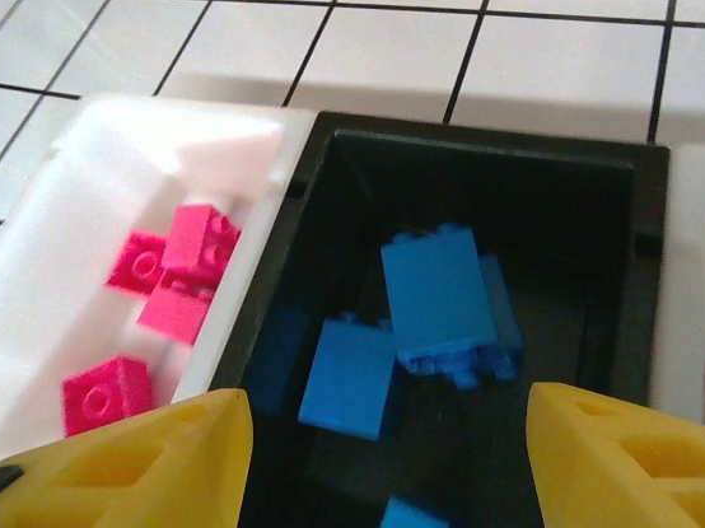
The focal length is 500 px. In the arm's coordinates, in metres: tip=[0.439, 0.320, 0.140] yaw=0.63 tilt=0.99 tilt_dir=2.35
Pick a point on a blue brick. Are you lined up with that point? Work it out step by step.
Blue brick: at (437, 293)
Where the gripper would land, going straight down: (455, 461)
Error right in the picture ≈ 0.005 m, ignoring height (the point only appears left of the landing spot because of the viewpoint)
Error up in the picture ≈ 0.044 m
Picture right, in the arm's axes = (cos(yaw), sin(yaw)) = (cos(0.63), sin(0.63)) = (0.808, 0.589)
Picture up, in the arm's axes = (-sin(yaw), cos(yaw)) = (-0.589, 0.808)
Move = error right × picture right + error up × picture up = 0.005 × (0.808, 0.589) + 0.044 × (-0.589, 0.808) = (-0.022, 0.038) m
Target = tip + move = (0.439, 0.320) + (-0.022, 0.038) = (0.417, 0.358) m
Distance to move = √((-0.022)² + 0.038²) = 0.044 m
Lined up (within 0.02 m)? 0.044 ≥ 0.02, so no
